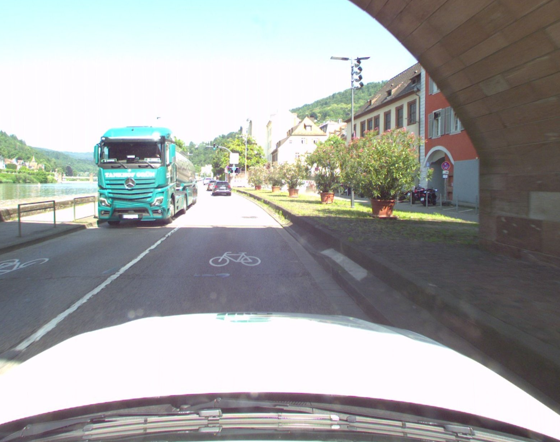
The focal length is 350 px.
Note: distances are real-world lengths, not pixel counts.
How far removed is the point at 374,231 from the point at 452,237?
154cm

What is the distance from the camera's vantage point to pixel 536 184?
509 cm

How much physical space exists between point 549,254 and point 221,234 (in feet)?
24.1

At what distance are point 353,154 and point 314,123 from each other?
63.1m

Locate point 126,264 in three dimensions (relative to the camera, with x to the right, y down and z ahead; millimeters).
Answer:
(-2981, 824, 6496)

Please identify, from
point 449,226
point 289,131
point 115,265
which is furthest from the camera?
point 289,131

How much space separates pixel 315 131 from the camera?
70.7 m

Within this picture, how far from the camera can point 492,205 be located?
233 inches

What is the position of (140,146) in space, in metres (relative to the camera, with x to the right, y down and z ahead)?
(-5.10, -2.65, 11.92)

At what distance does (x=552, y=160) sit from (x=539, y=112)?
0.66m

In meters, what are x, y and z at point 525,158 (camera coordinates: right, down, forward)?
(3.33, -0.88, 5.18)

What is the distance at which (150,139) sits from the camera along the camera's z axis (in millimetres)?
11740

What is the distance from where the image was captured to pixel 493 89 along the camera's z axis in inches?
194

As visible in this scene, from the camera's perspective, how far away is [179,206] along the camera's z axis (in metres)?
14.8

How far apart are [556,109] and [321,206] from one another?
12.0 m

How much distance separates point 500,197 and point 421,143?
6478 millimetres

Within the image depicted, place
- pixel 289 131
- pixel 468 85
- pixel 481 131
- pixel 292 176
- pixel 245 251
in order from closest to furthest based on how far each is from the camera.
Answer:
pixel 468 85 < pixel 481 131 < pixel 245 251 < pixel 292 176 < pixel 289 131

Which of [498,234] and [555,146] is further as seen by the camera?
[498,234]

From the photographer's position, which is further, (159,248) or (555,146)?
(159,248)

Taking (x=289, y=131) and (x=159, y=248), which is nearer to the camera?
(x=159, y=248)

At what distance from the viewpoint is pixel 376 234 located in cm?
786

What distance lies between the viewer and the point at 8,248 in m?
7.67

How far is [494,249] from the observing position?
19.5 feet
